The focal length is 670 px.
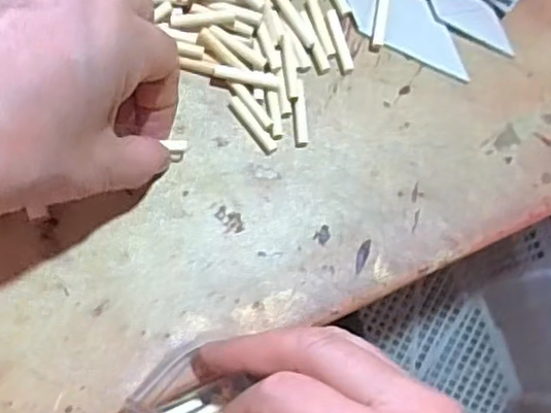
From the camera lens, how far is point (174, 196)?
0.30 m

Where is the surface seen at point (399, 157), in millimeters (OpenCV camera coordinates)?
(54, -20, 325)

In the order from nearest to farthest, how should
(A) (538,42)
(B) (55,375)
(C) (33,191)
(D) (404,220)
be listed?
1. (C) (33,191)
2. (B) (55,375)
3. (D) (404,220)
4. (A) (538,42)

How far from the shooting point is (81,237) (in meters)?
0.29

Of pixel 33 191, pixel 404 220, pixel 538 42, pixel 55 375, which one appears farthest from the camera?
pixel 538 42

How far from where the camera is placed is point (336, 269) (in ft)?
0.99

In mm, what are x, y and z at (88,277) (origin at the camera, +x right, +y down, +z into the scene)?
(-82, 31, 283)

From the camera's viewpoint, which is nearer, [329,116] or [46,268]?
[46,268]

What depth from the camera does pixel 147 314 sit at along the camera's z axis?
281mm

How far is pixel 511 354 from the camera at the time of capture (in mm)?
1001

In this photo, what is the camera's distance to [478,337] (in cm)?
101.7

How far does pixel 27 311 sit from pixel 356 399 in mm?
146

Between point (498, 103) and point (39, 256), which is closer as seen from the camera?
point (39, 256)

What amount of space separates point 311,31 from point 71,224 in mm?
143

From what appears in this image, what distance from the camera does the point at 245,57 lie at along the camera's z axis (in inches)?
12.58

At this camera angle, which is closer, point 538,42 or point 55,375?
point 55,375

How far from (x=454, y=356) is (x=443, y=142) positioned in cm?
74.7

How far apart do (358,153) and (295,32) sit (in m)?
0.06

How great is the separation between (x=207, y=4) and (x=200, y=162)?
0.07 meters

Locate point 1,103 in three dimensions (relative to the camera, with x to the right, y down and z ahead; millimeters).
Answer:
(-85, -32, 203)

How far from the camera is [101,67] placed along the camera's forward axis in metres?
0.22

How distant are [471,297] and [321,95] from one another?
0.77 metres

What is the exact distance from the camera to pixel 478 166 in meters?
0.33
